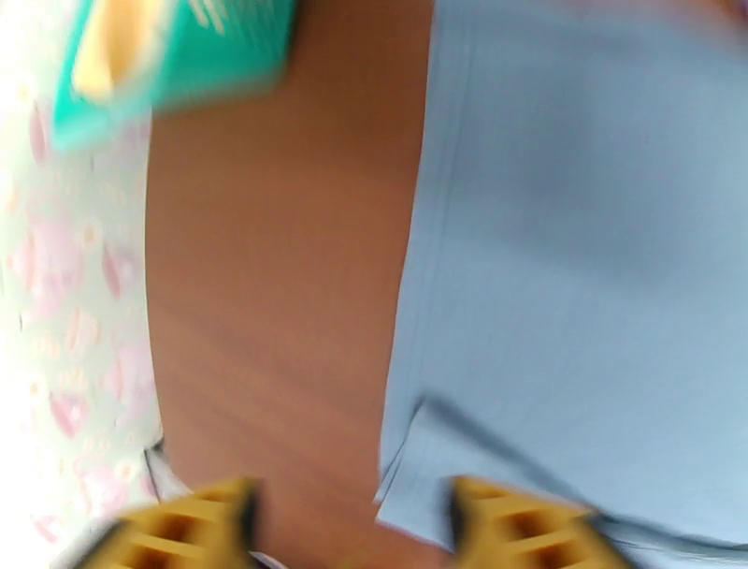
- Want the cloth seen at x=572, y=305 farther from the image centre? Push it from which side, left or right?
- left
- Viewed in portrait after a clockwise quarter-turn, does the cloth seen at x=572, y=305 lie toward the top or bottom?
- bottom
